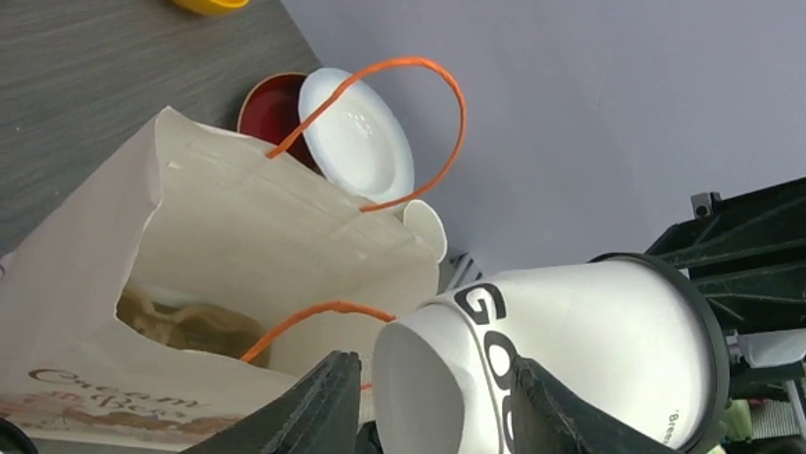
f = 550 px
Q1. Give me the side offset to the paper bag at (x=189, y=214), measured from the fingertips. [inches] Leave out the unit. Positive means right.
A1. -6.4

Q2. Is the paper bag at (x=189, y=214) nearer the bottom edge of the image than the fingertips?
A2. no

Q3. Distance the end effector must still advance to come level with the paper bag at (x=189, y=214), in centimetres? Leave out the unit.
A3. 18.5

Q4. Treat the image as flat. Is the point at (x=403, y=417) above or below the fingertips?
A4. below

